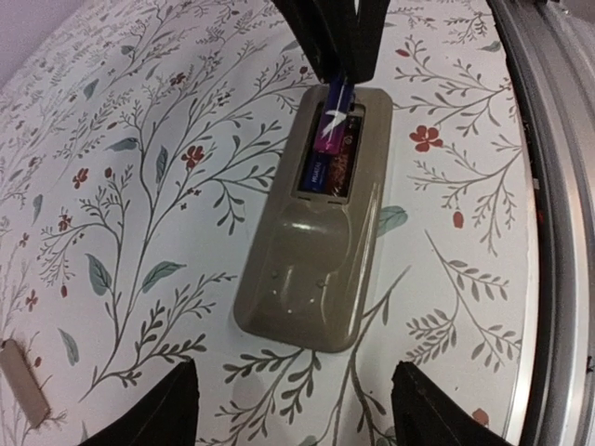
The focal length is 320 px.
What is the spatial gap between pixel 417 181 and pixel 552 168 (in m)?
0.090

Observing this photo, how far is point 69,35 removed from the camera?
1.200ft

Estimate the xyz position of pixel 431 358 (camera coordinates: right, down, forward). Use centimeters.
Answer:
(5.4, 5.5, 11.0)

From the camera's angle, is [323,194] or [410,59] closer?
[323,194]

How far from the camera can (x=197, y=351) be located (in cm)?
12.7

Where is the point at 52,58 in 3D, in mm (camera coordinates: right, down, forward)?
(-362, -240, 337)

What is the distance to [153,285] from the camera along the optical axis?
0.475 feet

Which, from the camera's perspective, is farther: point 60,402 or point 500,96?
point 500,96

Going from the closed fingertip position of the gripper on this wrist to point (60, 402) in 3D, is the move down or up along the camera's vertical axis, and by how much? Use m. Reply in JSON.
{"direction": "down", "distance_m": 0.050}

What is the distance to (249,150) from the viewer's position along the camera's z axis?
0.171 metres

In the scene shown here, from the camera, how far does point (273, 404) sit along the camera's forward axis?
11.2cm

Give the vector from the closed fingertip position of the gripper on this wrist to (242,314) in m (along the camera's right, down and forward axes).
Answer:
(-0.020, -0.016, 0.020)

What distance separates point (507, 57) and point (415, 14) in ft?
0.272

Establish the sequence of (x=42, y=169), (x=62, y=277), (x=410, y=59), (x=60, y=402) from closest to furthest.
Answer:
(x=60, y=402), (x=62, y=277), (x=410, y=59), (x=42, y=169)

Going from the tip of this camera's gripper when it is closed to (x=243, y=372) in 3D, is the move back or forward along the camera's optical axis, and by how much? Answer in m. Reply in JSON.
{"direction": "forward", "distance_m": 0.027}

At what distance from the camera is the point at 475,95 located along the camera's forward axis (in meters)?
0.164

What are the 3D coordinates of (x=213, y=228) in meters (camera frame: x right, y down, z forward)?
(-0.040, 0.005, 0.153)

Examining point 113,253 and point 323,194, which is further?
point 113,253

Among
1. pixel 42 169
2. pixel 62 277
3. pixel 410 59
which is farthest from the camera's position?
pixel 42 169

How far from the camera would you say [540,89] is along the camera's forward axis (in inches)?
6.28

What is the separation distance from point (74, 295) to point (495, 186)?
236 mm

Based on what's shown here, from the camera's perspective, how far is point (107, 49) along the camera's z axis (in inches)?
11.25

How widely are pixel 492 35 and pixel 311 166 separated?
202mm

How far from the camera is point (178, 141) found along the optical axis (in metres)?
0.186

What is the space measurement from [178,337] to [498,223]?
0.157 meters

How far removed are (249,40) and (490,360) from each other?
26.2 centimetres

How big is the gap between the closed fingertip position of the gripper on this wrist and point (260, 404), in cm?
3.3
